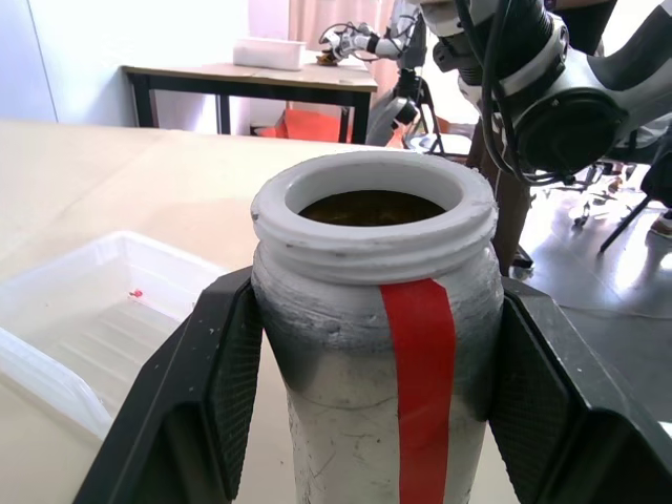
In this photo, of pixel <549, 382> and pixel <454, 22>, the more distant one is pixel <454, 22>.
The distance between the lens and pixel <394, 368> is 0.066 metres.
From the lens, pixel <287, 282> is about 0.069 metres away.
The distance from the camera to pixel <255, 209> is 0.074 metres.
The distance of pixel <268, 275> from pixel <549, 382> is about 0.048 metres.
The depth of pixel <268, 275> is 0.073 metres.
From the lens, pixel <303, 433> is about 0.085 metres away.
